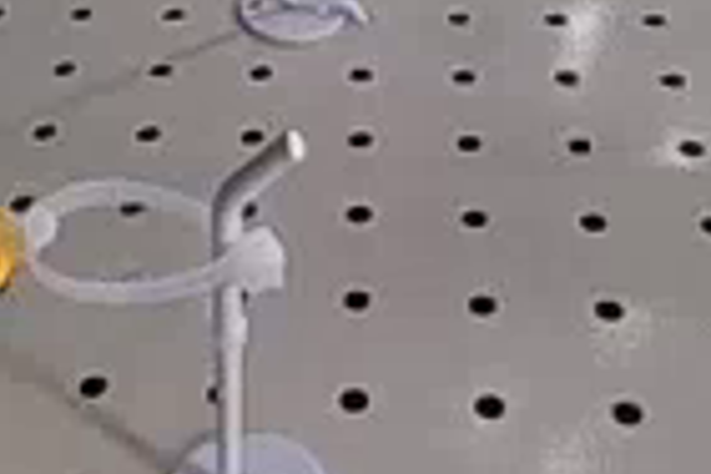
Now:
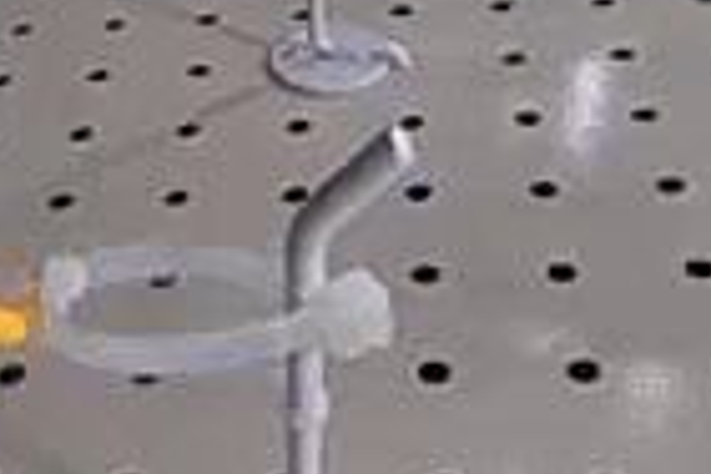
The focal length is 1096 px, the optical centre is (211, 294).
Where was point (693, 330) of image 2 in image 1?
[578, 275]
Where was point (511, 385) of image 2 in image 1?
[420, 315]
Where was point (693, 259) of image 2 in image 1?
[588, 214]
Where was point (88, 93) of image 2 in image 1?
[72, 30]
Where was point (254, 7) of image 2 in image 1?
out of view
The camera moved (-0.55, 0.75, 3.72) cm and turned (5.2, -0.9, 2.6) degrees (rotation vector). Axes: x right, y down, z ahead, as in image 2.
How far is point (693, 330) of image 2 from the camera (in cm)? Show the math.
Match in image 1: (578, 275)
Lens distortion: small
Without the rotation = (578, 275) rotated by (-5.2, 0.9, -2.6) degrees = (599, 358)
Parallax in x = 599 − 693 = -94 px
Pixels from centre = 599 − 211 = 388 px
Depth = (focal length × move right − pixels from centre × move ahead) ÷ parallax = (1096 × (-0.55) − 388 × 3.72) ÷ (-94) = (-602.8 − 1443.36) ÷ (-94) = -2046.16 ÷ (-94) = 21.8 cm
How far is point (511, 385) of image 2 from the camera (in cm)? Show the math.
Match in image 1: (420, 315)
Lens distortion: small
Without the rotation = (420, 315) rotated by (-5.2, 0.9, -2.6) degrees = (442, 405)
Parallax in x = 442 − 511 = -69 px
Pixels from centre = 442 − 211 = 231 px
Depth = (focal length × move right − pixels from centre × move ahead) ÷ parallax = (1096 × (-0.55) − 231 × 3.72) ÷ (-69) = (-602.8 − 859.32) ÷ (-69) = -1462.12 ÷ (-69) = 21.2 cm
